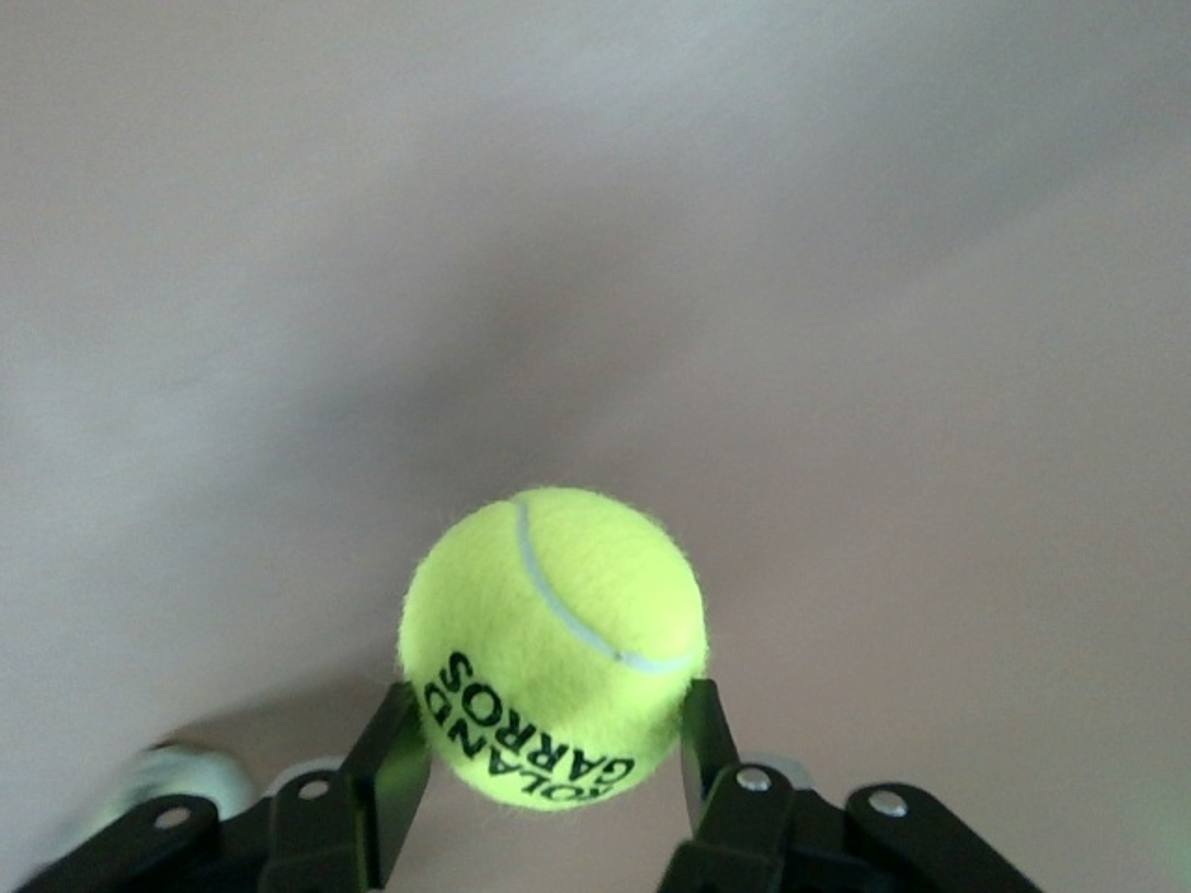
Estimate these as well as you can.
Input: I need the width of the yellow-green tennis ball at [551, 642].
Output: About 5.9 cm across.
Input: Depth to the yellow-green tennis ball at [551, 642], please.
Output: 12.8 cm.
